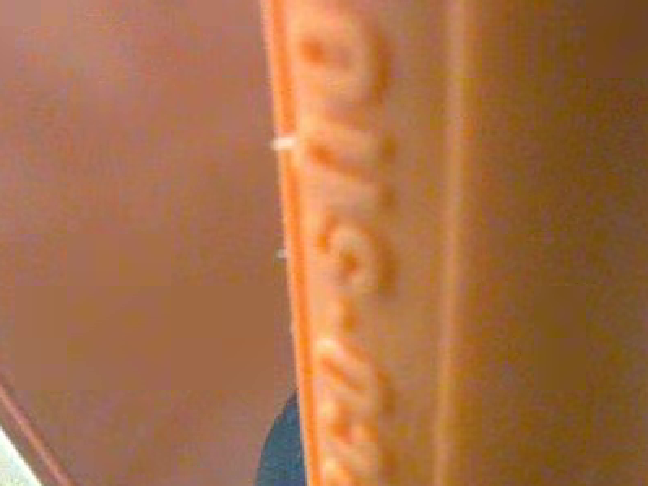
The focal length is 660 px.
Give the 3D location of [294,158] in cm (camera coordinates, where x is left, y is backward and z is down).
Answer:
(0.2, -5.9, -0.7)

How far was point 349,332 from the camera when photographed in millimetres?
61

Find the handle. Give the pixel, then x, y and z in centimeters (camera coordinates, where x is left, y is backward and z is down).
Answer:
[509,243], at (-1.4, -4.9, 0.0)

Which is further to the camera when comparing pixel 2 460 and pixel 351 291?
pixel 2 460

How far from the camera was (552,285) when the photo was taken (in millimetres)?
49

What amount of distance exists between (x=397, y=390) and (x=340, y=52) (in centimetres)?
3.0

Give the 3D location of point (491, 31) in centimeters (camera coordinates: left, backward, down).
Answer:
(-1.1, -4.4, -1.4)

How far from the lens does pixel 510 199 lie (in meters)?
0.048

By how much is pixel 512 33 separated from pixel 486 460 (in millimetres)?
36

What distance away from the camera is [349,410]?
64 mm

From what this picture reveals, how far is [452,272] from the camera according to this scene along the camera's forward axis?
52mm

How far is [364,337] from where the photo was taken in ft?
0.197

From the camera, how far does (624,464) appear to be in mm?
54

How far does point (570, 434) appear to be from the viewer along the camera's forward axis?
54 mm

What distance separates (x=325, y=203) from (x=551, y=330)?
0.022m
